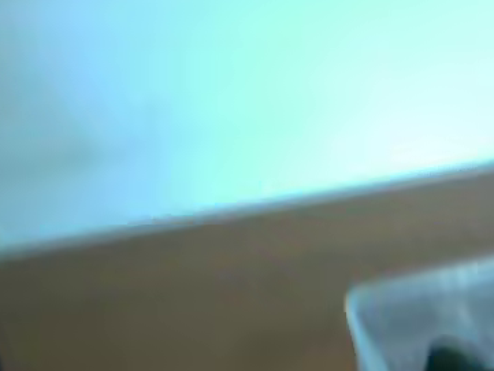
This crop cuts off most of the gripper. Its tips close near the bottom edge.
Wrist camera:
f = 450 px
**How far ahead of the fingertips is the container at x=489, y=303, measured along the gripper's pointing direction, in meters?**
approx. 0.204m

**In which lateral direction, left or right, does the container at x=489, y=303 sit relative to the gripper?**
right

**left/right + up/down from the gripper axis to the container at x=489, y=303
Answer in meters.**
0.212m to the right; 0.144m down

